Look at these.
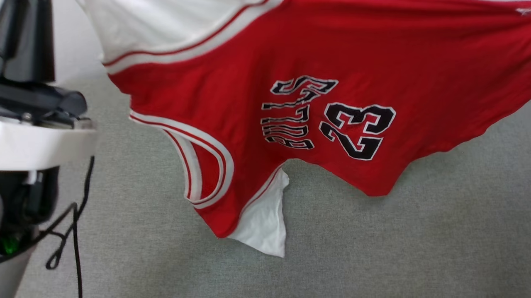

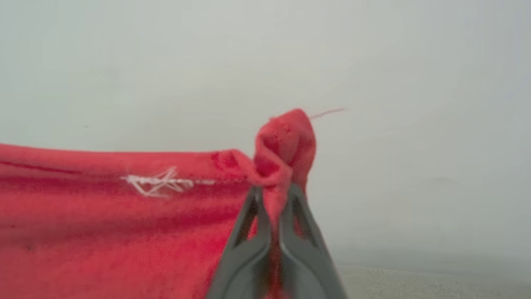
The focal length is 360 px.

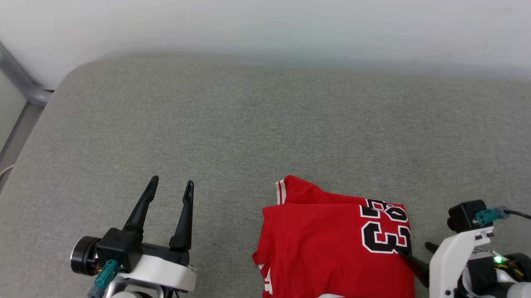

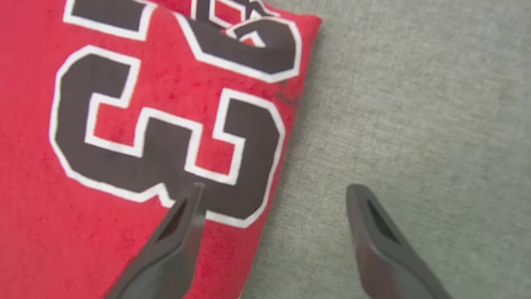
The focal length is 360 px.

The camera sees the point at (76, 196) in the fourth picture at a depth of 12.2cm.
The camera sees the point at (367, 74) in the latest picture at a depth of 14.3cm.
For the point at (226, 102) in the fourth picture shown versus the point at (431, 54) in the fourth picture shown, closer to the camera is the point at (226, 102) in the fourth picture shown.
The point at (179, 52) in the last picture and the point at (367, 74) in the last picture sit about 7.3cm from each other.
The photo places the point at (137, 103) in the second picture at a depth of 63.6cm.
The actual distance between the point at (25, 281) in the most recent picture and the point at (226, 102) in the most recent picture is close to 10.2cm.
